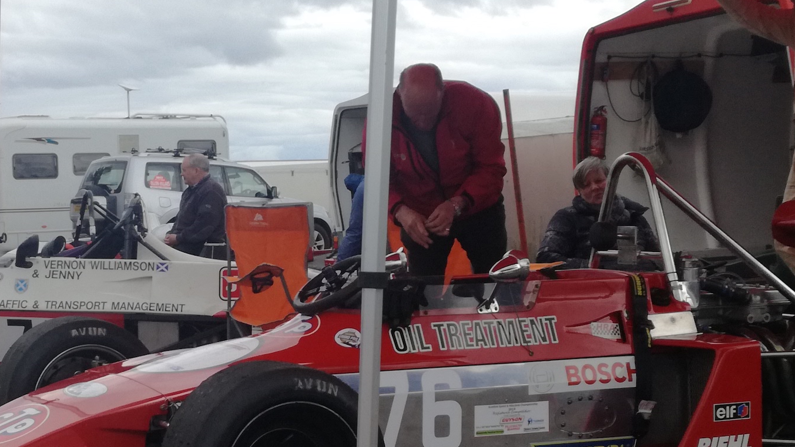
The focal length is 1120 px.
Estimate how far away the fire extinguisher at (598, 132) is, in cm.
733.6
